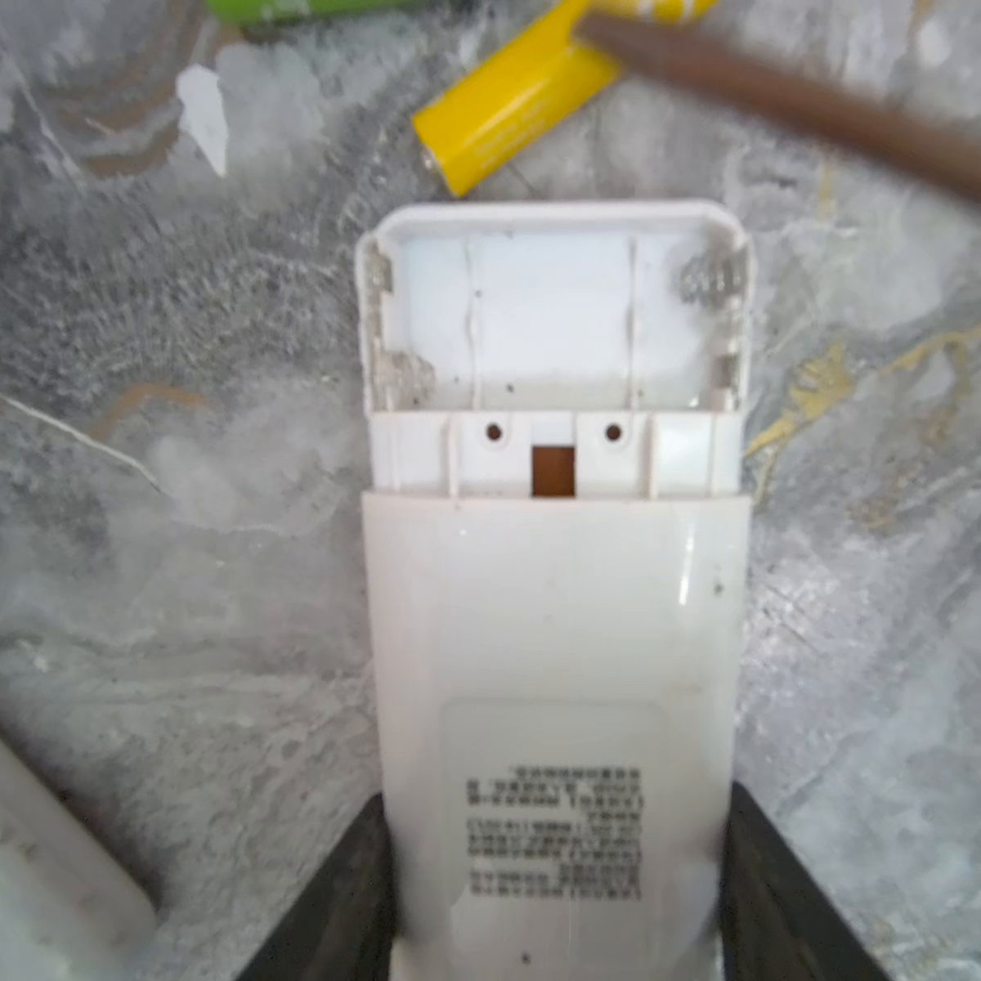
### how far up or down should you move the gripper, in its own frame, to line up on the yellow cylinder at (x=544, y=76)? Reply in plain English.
Move the gripper 4 inches up.

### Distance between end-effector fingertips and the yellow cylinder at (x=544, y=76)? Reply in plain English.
It measures 4 inches.

